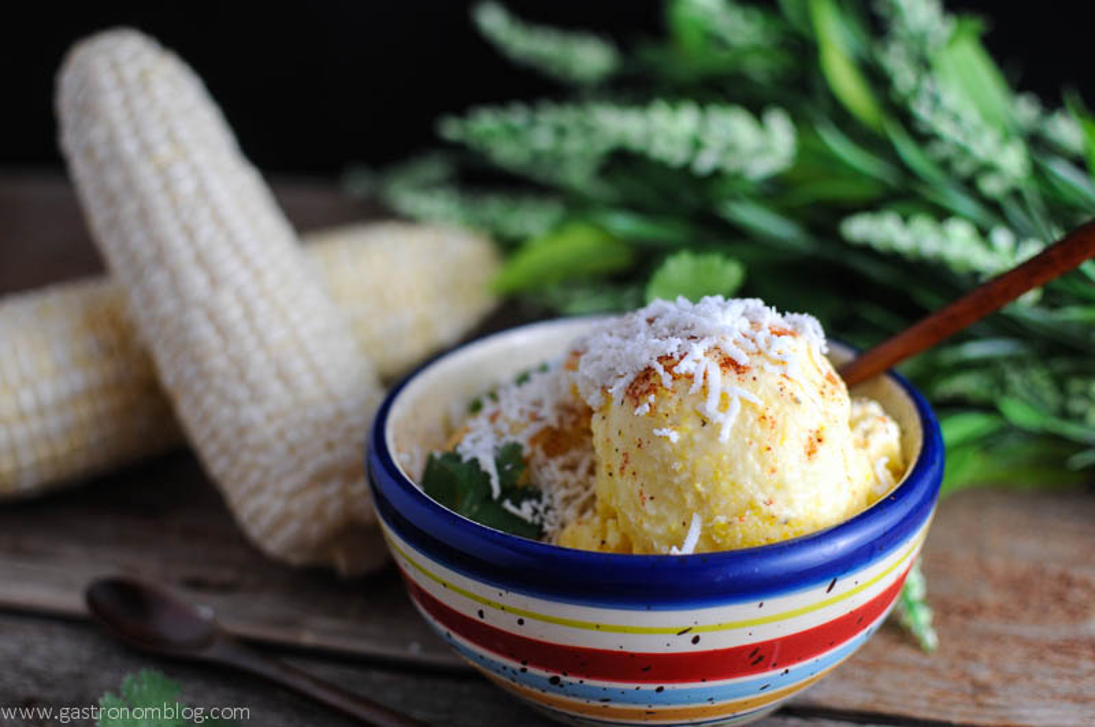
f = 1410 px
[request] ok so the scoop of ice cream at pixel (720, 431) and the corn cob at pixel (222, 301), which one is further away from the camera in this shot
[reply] The corn cob.
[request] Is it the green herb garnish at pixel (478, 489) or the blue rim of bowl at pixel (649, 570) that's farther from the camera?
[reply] The green herb garnish.
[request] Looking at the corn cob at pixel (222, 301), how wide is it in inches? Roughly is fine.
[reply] 2 inches.
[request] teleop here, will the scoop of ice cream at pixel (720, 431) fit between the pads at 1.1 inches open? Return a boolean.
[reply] False
